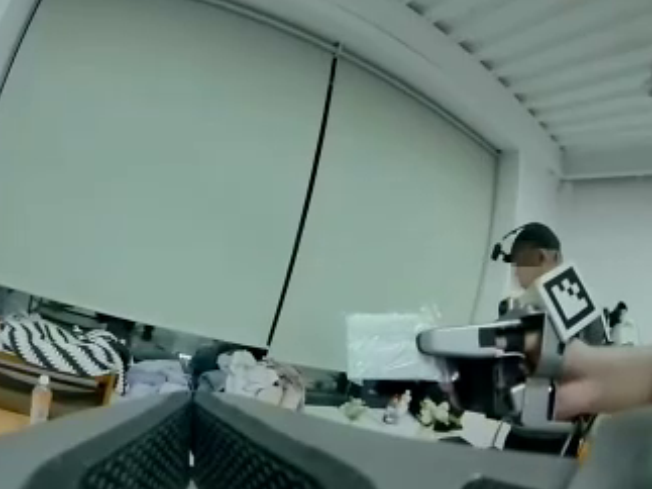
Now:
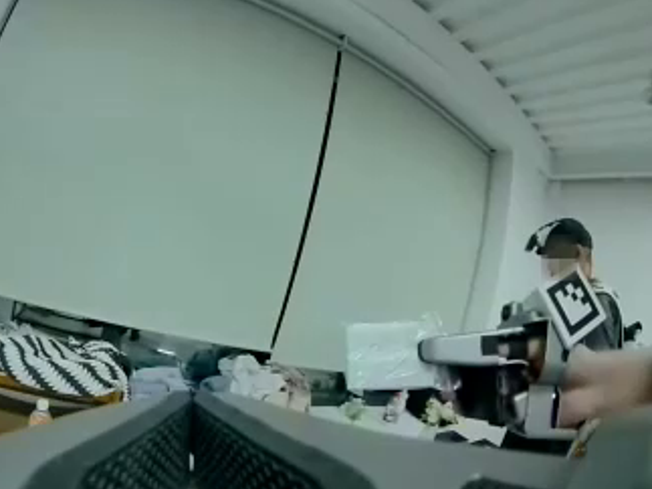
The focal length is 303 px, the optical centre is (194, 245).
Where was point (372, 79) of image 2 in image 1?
[369, 84]
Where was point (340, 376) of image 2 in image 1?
[340, 376]
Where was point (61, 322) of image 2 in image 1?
[73, 317]
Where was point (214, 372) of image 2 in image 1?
[213, 367]
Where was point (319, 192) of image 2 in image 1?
[315, 192]
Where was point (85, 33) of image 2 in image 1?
[92, 51]
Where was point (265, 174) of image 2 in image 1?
[260, 178]
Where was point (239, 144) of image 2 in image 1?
[235, 150]
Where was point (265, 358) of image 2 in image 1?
[262, 354]
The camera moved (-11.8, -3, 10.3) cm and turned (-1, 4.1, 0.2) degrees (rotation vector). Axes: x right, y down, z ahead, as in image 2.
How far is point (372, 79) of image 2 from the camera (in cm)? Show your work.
Match in image 1: (369, 84)
Lens distortion: too large to triangulate
Depth: about 161.3 cm
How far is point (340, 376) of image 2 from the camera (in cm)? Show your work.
Match in image 1: (340, 376)
Lens distortion: too large to triangulate
Depth: about 198.8 cm
